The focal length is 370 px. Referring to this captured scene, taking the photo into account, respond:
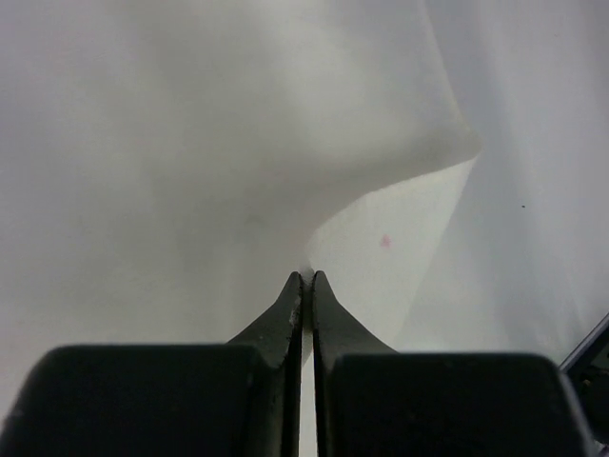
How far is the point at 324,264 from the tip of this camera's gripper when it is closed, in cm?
9.0

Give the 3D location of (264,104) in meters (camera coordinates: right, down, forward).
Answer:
(-0.026, -0.072, 0.213)

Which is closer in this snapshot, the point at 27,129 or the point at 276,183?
the point at 27,129

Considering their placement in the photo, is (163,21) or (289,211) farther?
(289,211)

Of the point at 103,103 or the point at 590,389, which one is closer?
the point at 103,103

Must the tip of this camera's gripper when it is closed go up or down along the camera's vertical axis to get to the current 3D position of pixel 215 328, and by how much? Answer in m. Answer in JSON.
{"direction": "down", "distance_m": 0.039}

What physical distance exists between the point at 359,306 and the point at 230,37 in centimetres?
18.1

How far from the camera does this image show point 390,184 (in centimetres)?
25.6

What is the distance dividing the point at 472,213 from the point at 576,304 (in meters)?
0.184

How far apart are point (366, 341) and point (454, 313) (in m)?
0.245

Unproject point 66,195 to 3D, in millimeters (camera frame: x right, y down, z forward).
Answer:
(-116, -17, 176)

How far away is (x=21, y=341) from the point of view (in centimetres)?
17.6

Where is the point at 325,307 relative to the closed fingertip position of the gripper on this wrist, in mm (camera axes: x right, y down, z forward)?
(6, 3, -45)

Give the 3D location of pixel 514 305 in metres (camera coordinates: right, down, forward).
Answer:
(0.183, 0.067, 0.332)

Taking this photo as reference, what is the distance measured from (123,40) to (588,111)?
1.284 feet

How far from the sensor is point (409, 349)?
0.927 ft

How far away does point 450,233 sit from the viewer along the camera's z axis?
287 mm

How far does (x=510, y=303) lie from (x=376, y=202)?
17.6 cm

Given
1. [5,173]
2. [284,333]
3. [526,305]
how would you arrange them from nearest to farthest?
1. [284,333]
2. [5,173]
3. [526,305]

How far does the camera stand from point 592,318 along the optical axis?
39.0cm

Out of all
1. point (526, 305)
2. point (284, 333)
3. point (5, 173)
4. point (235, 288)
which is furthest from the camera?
point (526, 305)

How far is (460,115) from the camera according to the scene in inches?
10.95

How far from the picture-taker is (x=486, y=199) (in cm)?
30.1

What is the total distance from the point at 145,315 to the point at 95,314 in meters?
0.023

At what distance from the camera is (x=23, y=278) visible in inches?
6.81

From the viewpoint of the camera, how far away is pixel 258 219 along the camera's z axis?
0.220 meters

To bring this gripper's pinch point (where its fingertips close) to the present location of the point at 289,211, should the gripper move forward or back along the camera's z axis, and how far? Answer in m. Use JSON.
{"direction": "forward", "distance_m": 0.078}
